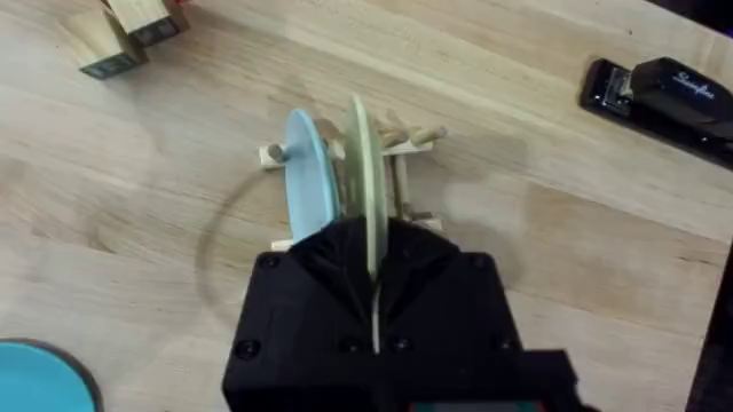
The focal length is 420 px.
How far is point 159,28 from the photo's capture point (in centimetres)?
27.3

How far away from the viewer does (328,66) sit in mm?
312

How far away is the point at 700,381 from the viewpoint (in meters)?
1.468

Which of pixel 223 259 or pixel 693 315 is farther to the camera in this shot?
pixel 693 315

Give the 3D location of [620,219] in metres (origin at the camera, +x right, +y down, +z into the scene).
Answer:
(0.215, 0.017, 0.362)

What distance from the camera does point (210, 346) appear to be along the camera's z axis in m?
0.304

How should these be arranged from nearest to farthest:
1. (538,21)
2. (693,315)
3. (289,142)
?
(289,142) → (538,21) → (693,315)

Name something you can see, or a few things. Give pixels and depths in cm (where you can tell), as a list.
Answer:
- cream-yellow plate (363, 161)
- black stapler (670, 92): 29.8 cm
- pale blue plate (310, 189)

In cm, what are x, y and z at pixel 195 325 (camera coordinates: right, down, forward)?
(-12.7, 9.1, 30.2)

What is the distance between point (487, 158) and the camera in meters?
0.338

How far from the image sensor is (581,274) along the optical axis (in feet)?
1.172

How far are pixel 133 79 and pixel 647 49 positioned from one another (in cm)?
41.3

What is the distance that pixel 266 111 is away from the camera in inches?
12.02

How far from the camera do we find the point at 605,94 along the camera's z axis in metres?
0.340

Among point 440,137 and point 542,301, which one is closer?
point 440,137

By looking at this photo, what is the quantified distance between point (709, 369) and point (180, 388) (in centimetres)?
182.8

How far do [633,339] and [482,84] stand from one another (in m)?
0.261

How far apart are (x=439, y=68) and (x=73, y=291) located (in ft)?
1.013
